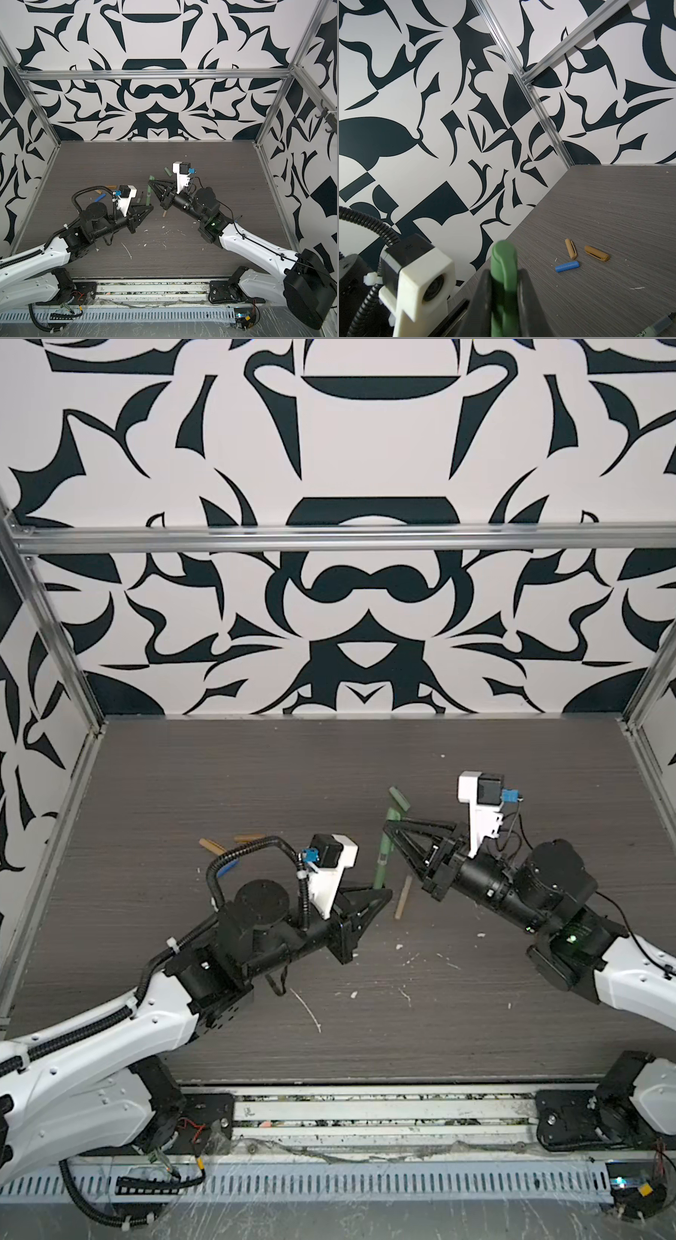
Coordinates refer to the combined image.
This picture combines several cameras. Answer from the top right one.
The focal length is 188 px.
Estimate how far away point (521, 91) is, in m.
0.796
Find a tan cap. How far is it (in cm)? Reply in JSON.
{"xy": [571, 248], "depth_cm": 47.8}
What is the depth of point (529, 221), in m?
0.698
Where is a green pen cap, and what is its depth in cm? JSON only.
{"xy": [503, 262], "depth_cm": 8.4}
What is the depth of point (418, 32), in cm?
63.5
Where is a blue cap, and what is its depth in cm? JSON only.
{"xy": [567, 266], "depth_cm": 44.4}
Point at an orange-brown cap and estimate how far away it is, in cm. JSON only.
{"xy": [596, 253], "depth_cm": 42.5}
